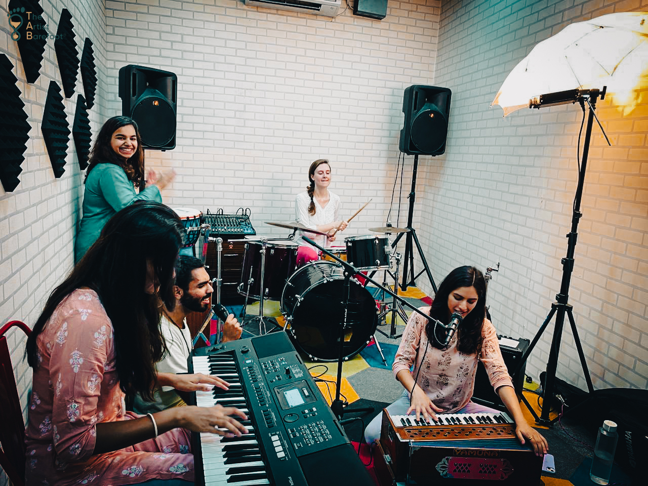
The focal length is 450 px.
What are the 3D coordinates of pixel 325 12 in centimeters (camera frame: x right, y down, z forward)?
(1, -249, 484)

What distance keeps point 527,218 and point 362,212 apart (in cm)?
220

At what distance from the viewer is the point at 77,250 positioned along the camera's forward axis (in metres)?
2.89

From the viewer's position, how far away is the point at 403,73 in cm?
527

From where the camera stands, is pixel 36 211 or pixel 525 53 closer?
pixel 36 211

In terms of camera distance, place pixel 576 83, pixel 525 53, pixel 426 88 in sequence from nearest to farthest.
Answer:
pixel 576 83
pixel 525 53
pixel 426 88

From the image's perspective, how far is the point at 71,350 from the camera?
3.78 ft

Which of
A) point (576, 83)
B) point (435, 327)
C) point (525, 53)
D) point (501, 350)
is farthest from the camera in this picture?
point (525, 53)

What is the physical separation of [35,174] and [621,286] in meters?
3.30

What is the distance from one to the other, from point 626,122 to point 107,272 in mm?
3031

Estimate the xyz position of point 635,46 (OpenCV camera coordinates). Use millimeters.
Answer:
(1532, -966, 2199)

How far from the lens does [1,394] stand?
1.27m

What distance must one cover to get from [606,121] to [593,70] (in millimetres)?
786

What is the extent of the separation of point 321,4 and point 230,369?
425cm

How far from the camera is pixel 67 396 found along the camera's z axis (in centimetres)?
113

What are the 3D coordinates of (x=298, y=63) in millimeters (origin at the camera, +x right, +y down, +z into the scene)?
(-280, -2003, 4984)

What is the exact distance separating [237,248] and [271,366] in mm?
2941

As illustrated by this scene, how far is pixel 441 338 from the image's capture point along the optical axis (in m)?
1.90

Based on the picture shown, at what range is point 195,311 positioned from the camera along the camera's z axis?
91.2 inches

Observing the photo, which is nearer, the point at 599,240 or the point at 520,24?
the point at 599,240

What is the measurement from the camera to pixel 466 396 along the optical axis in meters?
2.24

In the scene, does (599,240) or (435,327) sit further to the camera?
(599,240)

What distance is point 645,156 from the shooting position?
2.64 m
